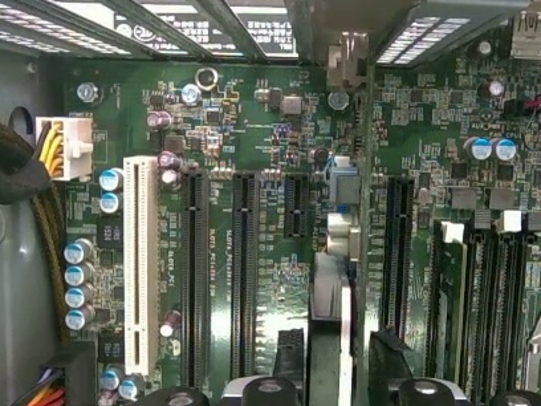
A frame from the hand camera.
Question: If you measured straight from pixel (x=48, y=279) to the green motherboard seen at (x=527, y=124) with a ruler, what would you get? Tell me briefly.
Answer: Straight line: 204 mm.

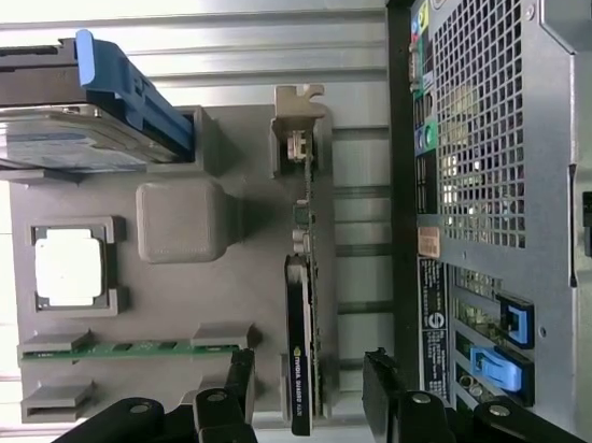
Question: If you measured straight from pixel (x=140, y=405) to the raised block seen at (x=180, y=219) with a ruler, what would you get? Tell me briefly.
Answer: Straight line: 64 mm.

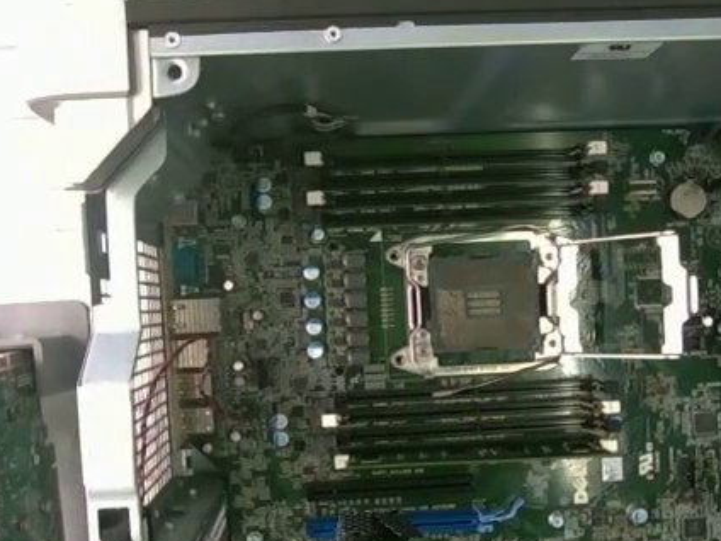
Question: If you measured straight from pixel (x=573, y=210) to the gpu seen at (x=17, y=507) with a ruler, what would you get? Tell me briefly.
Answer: Straight line: 317 mm.

